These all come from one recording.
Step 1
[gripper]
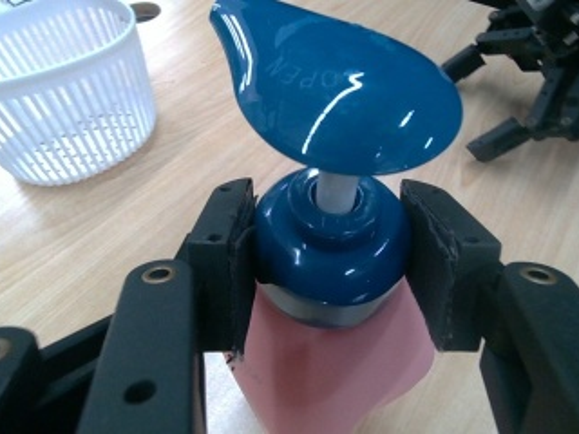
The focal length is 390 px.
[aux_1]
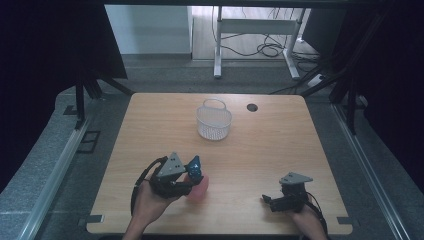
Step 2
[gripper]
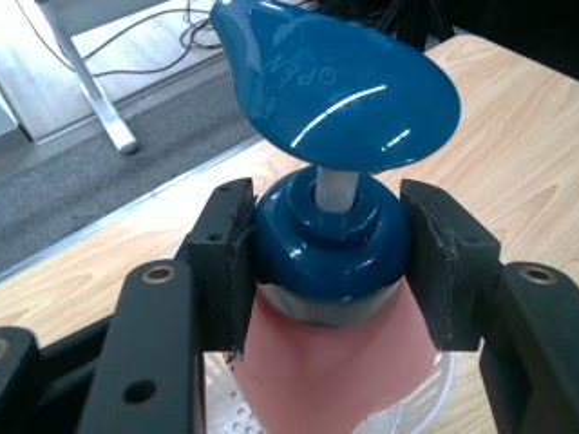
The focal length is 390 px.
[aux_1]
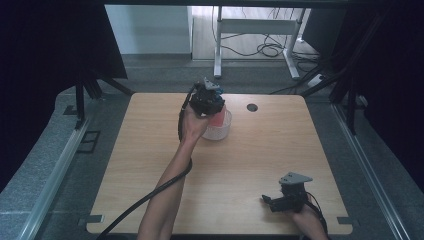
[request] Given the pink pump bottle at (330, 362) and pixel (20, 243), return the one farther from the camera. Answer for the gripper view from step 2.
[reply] Pixel (20, 243)
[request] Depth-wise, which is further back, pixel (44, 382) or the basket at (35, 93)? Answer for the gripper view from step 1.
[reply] The basket at (35, 93)
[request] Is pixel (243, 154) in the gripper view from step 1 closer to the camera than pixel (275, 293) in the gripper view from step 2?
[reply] No
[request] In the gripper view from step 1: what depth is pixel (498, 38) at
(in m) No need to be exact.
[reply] 0.32 meters
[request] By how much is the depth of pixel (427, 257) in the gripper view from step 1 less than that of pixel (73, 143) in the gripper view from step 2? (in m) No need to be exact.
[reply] 1.34 meters
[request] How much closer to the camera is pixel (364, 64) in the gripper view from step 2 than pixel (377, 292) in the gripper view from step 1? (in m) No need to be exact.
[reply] 0.03 meters
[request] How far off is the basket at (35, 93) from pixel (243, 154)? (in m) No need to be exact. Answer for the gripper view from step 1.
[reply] 0.15 meters
